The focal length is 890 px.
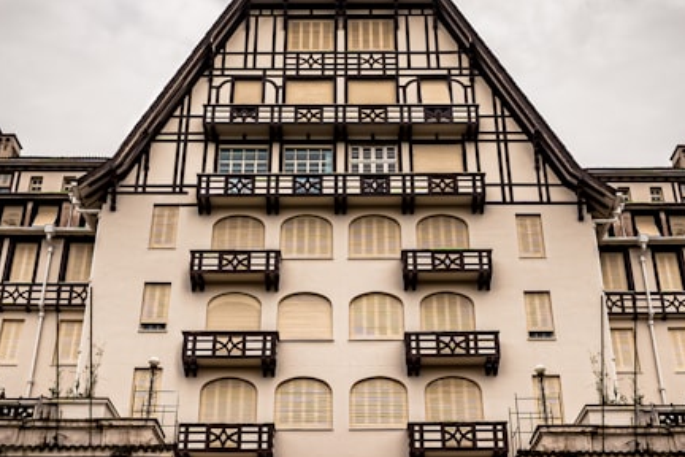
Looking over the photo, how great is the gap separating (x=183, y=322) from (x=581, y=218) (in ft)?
44.9

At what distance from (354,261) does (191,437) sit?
7.79 meters

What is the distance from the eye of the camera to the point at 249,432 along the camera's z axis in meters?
25.7

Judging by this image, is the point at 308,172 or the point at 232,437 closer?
the point at 232,437

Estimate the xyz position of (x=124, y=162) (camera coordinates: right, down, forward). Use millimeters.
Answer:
(-7472, -2242, 30338)

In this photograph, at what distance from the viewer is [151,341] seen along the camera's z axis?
27.5 metres

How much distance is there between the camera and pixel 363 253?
96.4 ft

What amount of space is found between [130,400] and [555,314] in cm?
1344

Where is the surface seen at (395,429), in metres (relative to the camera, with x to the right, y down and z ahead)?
(1.57, 5.98, 26.36)

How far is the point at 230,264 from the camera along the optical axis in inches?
1114

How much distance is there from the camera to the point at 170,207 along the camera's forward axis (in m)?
30.1

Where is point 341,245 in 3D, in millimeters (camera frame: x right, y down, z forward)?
(-38, 562, 29466)

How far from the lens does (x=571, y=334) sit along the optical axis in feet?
91.6

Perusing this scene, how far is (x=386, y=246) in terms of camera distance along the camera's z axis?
1161 inches

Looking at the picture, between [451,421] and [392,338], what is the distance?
3.20 m

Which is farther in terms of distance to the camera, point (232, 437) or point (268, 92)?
point (268, 92)

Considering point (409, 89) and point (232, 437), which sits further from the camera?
point (409, 89)

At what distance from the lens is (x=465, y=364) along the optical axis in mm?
27274

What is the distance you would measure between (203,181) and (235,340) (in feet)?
19.5

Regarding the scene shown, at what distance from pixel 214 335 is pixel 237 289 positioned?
2007 millimetres

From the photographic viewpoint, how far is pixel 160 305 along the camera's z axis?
92.7 ft
